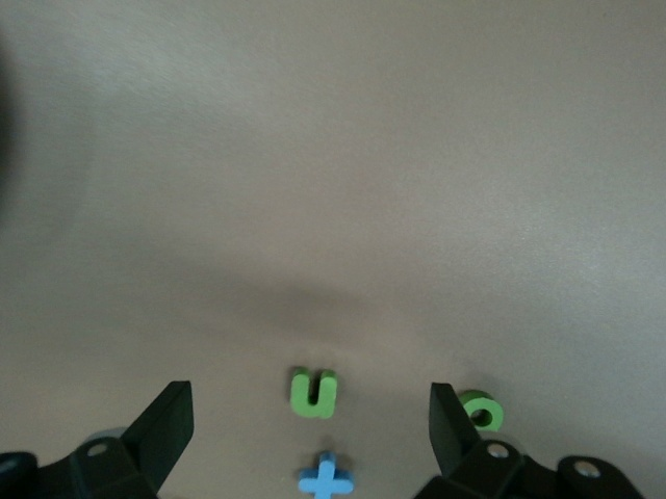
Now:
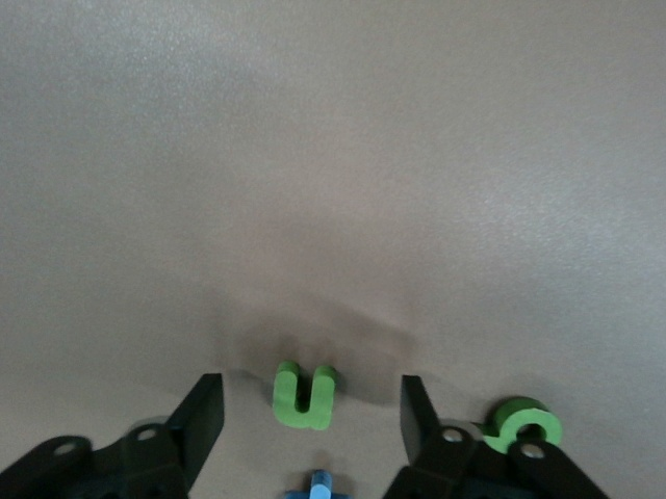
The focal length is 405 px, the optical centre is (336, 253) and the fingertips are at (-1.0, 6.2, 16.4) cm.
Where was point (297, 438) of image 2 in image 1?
[308, 425]
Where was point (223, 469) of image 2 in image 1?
[250, 453]
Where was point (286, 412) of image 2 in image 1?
[300, 405]
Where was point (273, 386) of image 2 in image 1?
[290, 385]
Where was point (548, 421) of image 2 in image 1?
[493, 407]
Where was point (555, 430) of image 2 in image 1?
[498, 414]
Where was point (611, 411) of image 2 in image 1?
[540, 398]
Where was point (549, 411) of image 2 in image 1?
[494, 399]
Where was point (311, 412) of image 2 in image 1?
[319, 405]
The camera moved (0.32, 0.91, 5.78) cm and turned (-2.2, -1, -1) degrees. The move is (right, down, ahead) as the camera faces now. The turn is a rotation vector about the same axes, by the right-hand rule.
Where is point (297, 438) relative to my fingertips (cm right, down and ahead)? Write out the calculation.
Same point in image 1: (308, 425)
Lens distortion: small
With the camera's turn undone = (308, 425) rotated by (2.2, 1, 1) degrees = (313, 406)
Shift in y = 406 − 438 = -32 px
Pixels from centre = 406 − 253 = 153 px
Depth = (focal length × move down − pixels from centre × move ahead) ÷ shift = (405 × 0.91 − 153 × 5.78) ÷ (-32) = (368.55 − 884.34) ÷ (-32) = -515.79 ÷ (-32) = 16.1 cm
Right of the camera = (x − centre x) × depth ÷ focal length = (297 − 336) × 16.1 ÷ 405 = -1.6 cm
Down from the camera = (y − centre y) × depth ÷ focal length = (438 − 253) × 16.1 ÷ 405 = 7.4 cm
Offset = (right, down, depth) − fingertips = (-1.6, 7.4, 16.1) − (-1.0, 6.2, 16.4) = (-0.6, 1.2, -0.3) cm
Would closing now pinch that exact spot? maybe
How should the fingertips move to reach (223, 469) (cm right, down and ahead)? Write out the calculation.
Same point in image 1: (250, 453)
Lens distortion: small
With the camera's turn undone = (250, 453) rotated by (2.2, 1, 1) degrees = (256, 432)
Shift in y = 432 − 469 = -37 px
Pixels from centre = 432 − 253 = 179 px
Depth = (focal length × move down − pixels from centre × move ahead) ÷ shift = (405 × 0.91 − 179 × 5.78) ÷ (-37) = (368.55 − 1034.62) ÷ (-37) = -666.07 ÷ (-37) = 18.0 cm
Right of the camera = (x − centre x) × depth ÷ focal length = (223 − 336) × 18.0 ÷ 405 = -5.0 cm
Down from the camera = (y − centre y) × depth ÷ focal length = (469 − 253) × 18.0 ÷ 405 = 9.6 cm
Offset = (right, down, depth) − fingertips = (-5.0, 9.6, 18.0) − (-1.0, 6.2, 16.4) = (-4.0, 3.4, 1.6) cm
Would closing now pinch that exact spot? no
